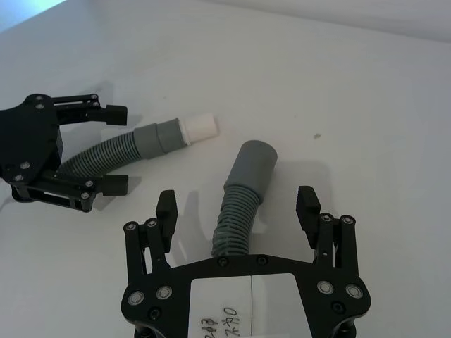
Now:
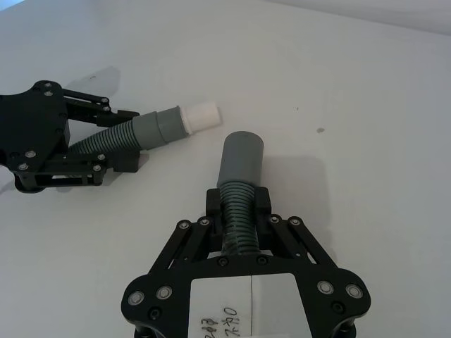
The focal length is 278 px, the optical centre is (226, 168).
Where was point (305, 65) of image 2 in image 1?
[302, 73]
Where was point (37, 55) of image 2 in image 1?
[40, 70]
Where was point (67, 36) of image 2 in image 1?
[68, 52]
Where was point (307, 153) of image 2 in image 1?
[305, 161]
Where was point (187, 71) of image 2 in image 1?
[185, 82]
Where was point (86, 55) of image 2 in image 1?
[86, 70]
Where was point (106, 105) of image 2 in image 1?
moved
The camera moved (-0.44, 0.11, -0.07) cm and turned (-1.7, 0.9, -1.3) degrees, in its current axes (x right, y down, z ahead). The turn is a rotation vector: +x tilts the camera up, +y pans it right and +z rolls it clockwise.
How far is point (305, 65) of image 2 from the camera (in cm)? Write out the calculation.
Same point in image 1: (302, 73)
Lens distortion: small
Corrected for the turn = (302, 73) rotated by (1.7, -0.9, 1.3) degrees = (300, 66)
Parallax in x = 300 - 305 = -5 px, too small to triangulate
Depth ~ 22.8 cm
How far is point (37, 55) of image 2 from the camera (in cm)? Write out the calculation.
Same point in image 1: (40, 70)
Lens distortion: small
Corrected for the turn = (40, 70) rotated by (1.7, -0.9, 1.3) degrees = (34, 55)
Parallax in x = 34 - 37 = -3 px, too small to triangulate
Depth ~ 33.6 cm
